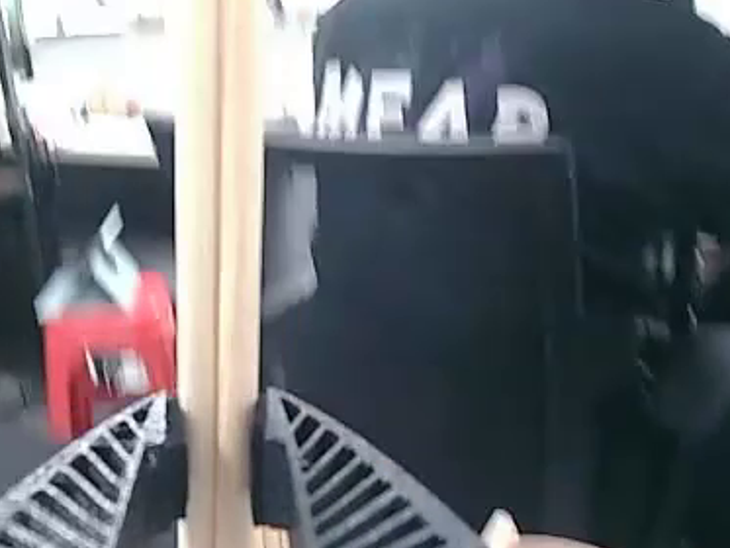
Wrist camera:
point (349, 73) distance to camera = 80.8 cm
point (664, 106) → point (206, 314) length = 70.6 cm
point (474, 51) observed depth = 75.5 cm
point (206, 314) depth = 12.1 cm
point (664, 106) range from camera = 76.0 cm
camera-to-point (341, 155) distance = 75.5 cm
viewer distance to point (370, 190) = 75.4 cm
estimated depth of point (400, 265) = 77.2 cm
